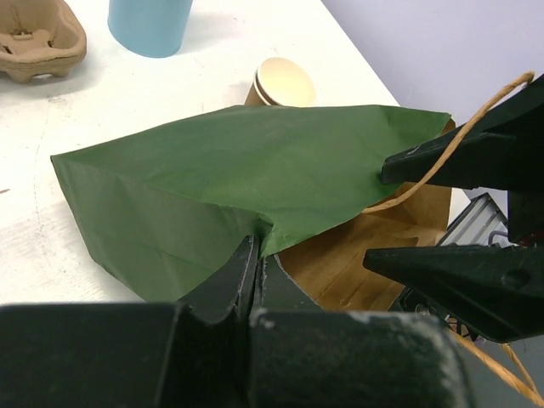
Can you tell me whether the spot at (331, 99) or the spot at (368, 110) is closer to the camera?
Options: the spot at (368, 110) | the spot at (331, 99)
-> the spot at (368, 110)
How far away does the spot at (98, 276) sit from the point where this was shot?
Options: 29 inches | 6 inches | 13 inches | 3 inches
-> 13 inches
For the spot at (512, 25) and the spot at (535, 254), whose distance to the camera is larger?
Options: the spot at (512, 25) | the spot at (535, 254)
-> the spot at (512, 25)
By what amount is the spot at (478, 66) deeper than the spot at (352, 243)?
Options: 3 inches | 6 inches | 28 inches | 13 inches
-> 13 inches
